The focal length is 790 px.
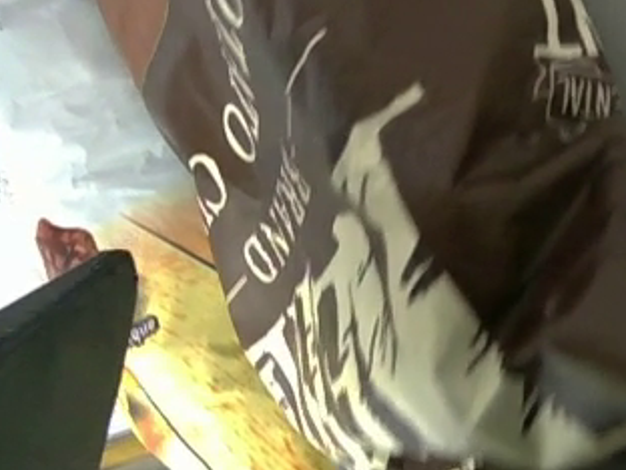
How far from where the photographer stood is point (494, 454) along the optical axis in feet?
0.295

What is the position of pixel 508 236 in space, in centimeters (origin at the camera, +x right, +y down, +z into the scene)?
(2.2, 0.0, 8.8)

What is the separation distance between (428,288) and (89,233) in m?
0.162

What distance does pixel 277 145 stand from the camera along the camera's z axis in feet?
0.400

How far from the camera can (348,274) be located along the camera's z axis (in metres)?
0.107

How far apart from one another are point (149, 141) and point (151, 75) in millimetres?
55

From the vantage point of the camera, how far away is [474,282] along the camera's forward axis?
0.090m

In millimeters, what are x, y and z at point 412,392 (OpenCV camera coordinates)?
(12, 19, 98)

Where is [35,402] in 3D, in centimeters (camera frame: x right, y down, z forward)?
(-3.7, 2.2, 10.9)

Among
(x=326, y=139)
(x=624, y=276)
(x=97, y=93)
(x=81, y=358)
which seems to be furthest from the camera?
(x=97, y=93)

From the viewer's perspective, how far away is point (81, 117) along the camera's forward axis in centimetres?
23.7

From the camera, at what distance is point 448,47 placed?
0.302 ft

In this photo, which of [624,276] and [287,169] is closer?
[624,276]

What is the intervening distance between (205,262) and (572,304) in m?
0.155

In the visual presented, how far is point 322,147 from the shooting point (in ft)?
0.341

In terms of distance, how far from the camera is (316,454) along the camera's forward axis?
21.4 centimetres

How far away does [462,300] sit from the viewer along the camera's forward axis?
0.091m

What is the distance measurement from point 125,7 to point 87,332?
87 millimetres

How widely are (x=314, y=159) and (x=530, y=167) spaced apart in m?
0.031

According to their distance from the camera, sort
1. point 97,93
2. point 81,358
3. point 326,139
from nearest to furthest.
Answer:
point 326,139 → point 81,358 → point 97,93
